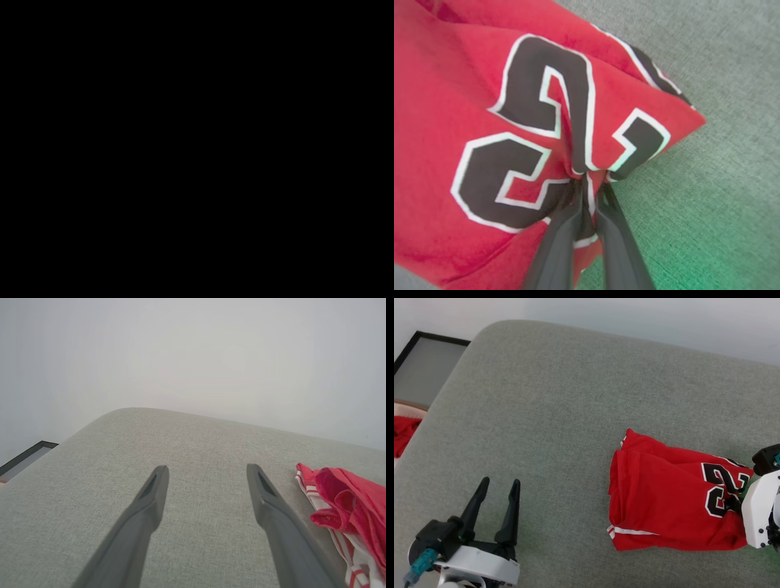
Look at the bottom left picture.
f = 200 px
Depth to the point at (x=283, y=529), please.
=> approximately 0.065 m
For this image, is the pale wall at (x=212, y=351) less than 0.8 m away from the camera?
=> yes
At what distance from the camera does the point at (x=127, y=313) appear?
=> approximately 0.574 m
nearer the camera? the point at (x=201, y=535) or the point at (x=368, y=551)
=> the point at (x=368, y=551)
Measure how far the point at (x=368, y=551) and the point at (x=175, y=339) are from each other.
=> approximately 0.627 m
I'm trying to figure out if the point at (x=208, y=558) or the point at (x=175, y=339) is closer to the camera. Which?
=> the point at (x=208, y=558)
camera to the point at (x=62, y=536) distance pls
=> approximately 0.213 m
